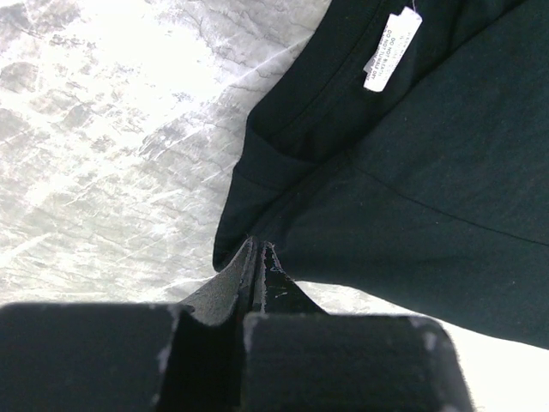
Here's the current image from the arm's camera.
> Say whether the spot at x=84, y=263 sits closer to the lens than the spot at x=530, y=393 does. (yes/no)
yes
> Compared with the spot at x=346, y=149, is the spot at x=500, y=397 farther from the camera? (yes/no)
yes
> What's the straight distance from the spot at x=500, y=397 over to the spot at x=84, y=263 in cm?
~43.9 cm
